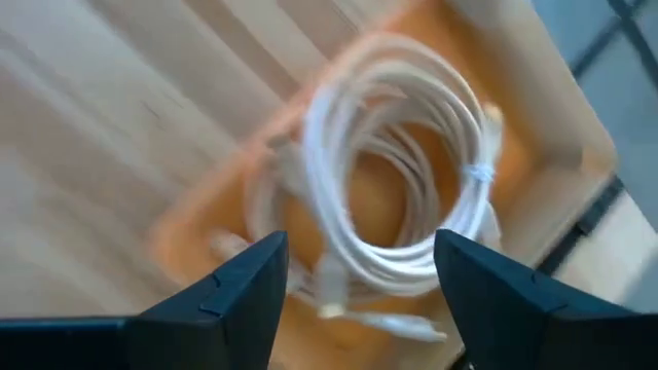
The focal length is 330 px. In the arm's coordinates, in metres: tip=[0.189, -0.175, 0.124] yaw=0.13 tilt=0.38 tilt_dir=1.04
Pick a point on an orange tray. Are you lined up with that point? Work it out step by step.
Orange tray: at (556, 134)
Where the gripper would land: (327, 215)
Offset right in the picture ≈ 0.189 m
Offset up in the picture ≈ 0.050 m
Picture right, in the arm's axes = (cos(yaw), sin(yaw)) = (cos(0.13), sin(0.13)) = (0.992, 0.130)
Picture up, in the arm's axes = (-sin(yaw), cos(yaw)) = (-0.130, 0.992)
Move = offset right × picture right + offset up × picture up = 0.189 × (0.992, 0.130) + 0.050 × (-0.130, 0.992) = (0.181, 0.074) m
Target = tip + move = (0.189, -0.175) + (0.181, 0.074) = (0.370, -0.101) m
Distance to move = √(0.181² + 0.074²) = 0.196 m
Lined up (within 0.02 m)? 0.196 ≥ 0.02, so no
